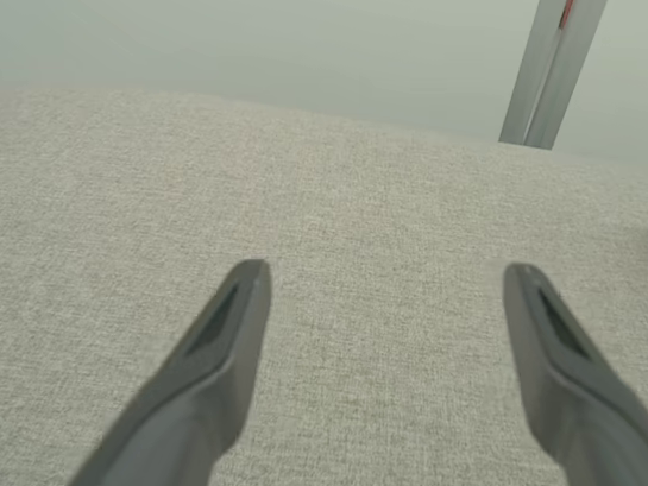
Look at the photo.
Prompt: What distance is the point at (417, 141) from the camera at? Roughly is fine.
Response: ~44 centimetres

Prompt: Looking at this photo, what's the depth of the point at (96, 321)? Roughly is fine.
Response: ~25 centimetres

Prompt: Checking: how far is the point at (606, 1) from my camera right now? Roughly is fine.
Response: ~66 centimetres

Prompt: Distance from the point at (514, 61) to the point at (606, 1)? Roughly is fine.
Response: ~12 centimetres

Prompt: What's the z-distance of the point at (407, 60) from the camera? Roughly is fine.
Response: ~73 centimetres

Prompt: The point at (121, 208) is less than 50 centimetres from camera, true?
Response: yep

